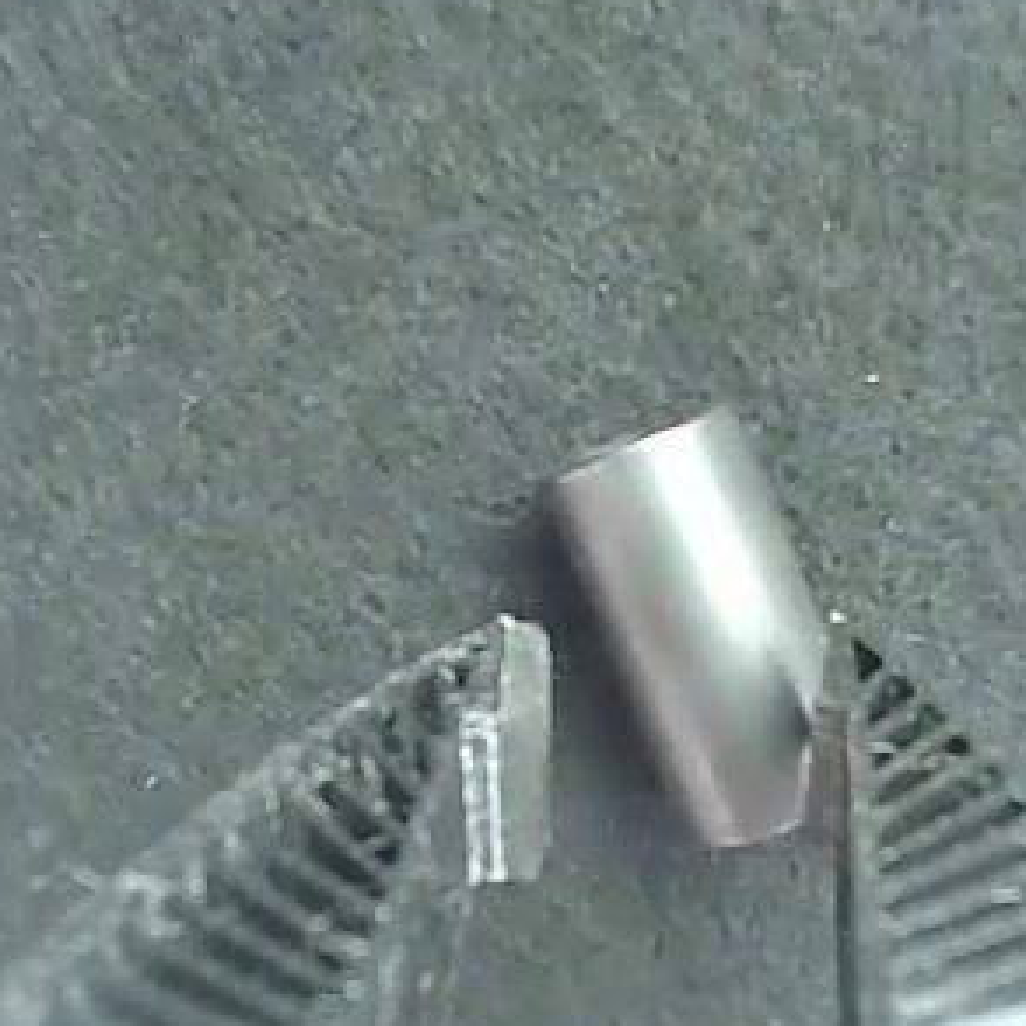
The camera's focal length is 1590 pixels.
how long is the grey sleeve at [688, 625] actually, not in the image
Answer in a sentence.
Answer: The physical length of the grey sleeve at [688, 625] comes to roughly 37 millimeters.
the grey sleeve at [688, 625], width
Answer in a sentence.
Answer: The grey sleeve at [688, 625] measures 18 millimeters across.
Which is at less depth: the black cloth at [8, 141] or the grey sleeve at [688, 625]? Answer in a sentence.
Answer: When the black cloth at [8, 141] and the grey sleeve at [688, 625] are compared by distance to the camera, the closer is the grey sleeve.
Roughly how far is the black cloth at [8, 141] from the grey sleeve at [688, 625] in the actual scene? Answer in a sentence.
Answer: A straight line from the black cloth at [8, 141] to the grey sleeve at [688, 625] would be 90 millimeters long.
